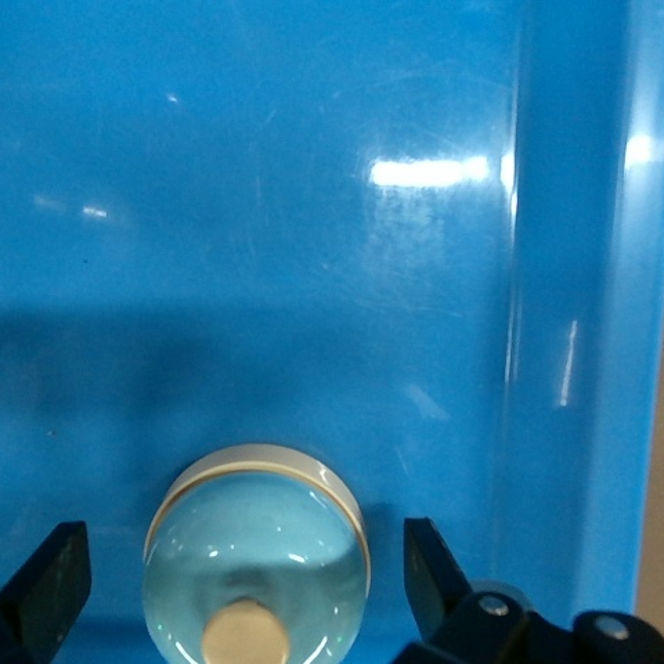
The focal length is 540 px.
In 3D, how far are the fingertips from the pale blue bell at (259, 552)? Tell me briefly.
About 38 mm straight-line.

